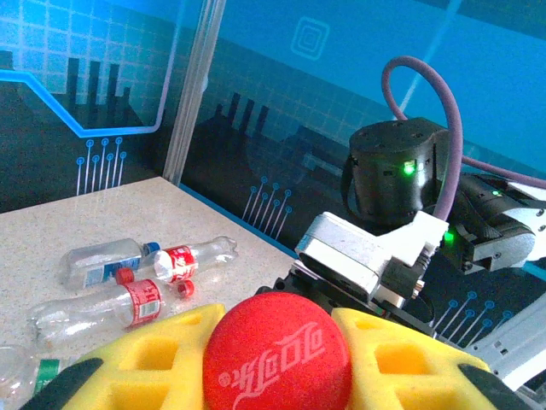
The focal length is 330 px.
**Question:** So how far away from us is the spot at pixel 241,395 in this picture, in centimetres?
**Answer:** It's about 6.1 cm away.

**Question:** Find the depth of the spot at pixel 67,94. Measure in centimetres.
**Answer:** 61.5 cm.

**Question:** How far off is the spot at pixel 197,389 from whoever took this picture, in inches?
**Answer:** 2.4 in from the camera.

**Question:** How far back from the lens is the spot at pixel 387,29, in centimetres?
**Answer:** That's 64.4 cm.

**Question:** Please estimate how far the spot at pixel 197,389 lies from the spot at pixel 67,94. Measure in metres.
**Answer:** Estimated: 0.708 m.

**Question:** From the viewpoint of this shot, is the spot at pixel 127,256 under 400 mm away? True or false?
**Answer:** false

